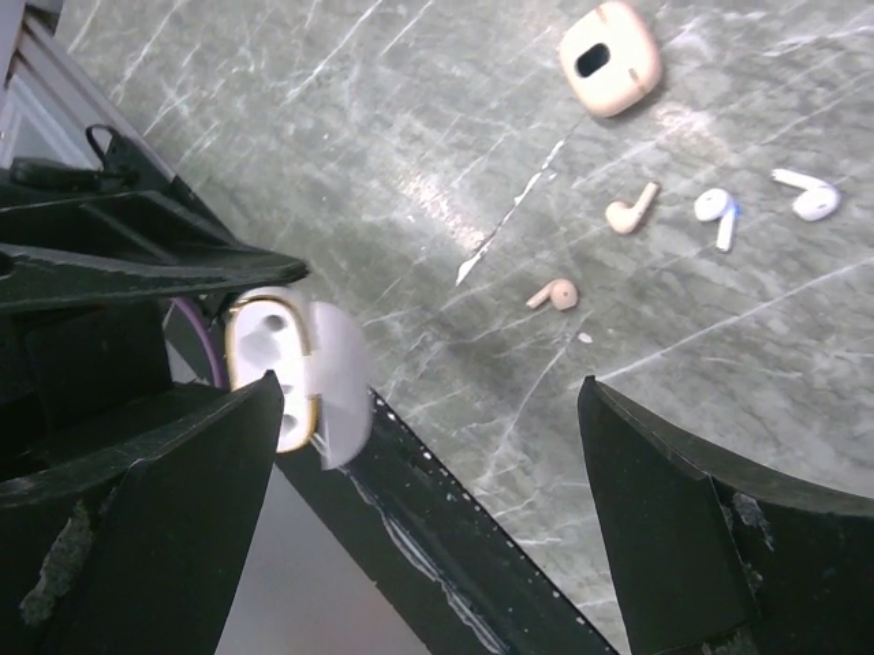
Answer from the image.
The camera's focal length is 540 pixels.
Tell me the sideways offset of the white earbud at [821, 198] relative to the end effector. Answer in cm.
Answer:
17.8 centimeters to the right.
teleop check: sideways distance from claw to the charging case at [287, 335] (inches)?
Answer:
1.6 inches to the left.
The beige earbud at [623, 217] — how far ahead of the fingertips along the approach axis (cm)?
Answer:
Around 14.8 centimeters.
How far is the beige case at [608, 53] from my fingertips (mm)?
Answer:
Around 216 millimeters.
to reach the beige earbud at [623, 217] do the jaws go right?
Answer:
Yes.
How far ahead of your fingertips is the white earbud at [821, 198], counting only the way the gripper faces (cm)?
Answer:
Around 12.3 centimeters.
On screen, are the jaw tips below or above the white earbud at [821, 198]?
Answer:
Below.
